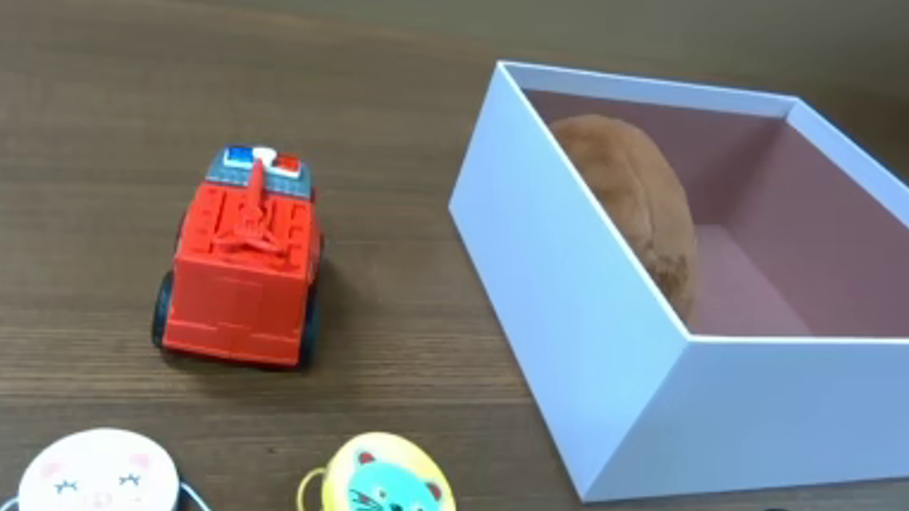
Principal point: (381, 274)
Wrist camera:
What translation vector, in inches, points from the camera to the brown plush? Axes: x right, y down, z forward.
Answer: (4.2, -2.0, 13.6)
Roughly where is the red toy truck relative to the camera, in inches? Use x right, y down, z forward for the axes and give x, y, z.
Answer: (-2.0, 0.5, 11.0)
